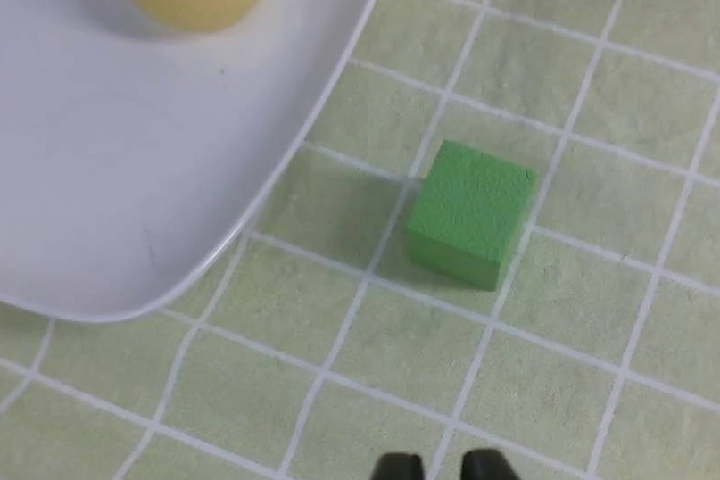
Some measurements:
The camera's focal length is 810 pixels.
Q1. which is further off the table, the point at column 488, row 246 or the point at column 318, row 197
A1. the point at column 488, row 246

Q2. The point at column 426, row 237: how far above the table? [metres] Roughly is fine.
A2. 0.03 meters

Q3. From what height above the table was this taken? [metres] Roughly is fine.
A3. 0.28 meters

